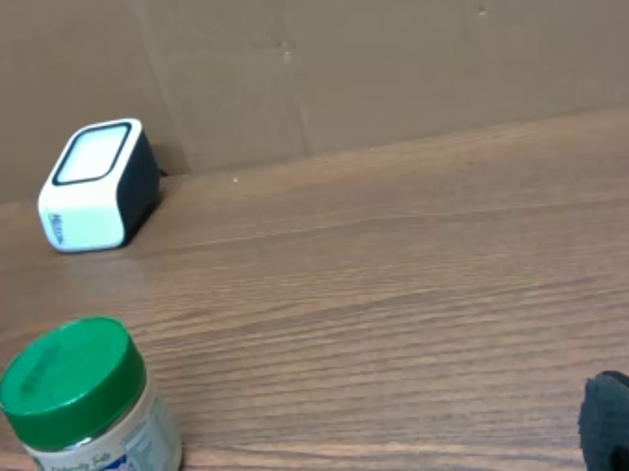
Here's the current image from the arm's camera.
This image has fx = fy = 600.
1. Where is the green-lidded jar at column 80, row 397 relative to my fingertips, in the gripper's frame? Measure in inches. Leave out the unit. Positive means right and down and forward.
[-3.8, 5.0, 5.1]
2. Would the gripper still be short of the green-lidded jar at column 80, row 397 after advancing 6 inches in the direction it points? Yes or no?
no
